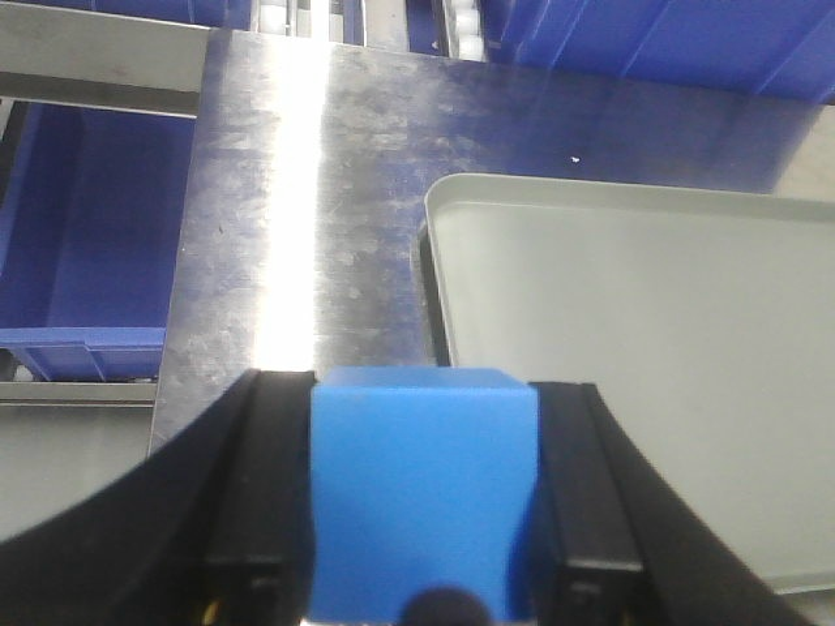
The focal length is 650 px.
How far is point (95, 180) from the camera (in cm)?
105.4
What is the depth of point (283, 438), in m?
0.092
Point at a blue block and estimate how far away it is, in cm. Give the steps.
Pixel: (425, 496)
Edges: (422, 591), (426, 367)
Apparent size = sqrt((426 - 422)^2 + (591 - 367)^2) = 224 px
True size: about 3.2 cm
Distance from the camera = focal length * true size / apparent size = 650 * 3.2 / 224 = 9.3 cm
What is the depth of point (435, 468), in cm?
9.3
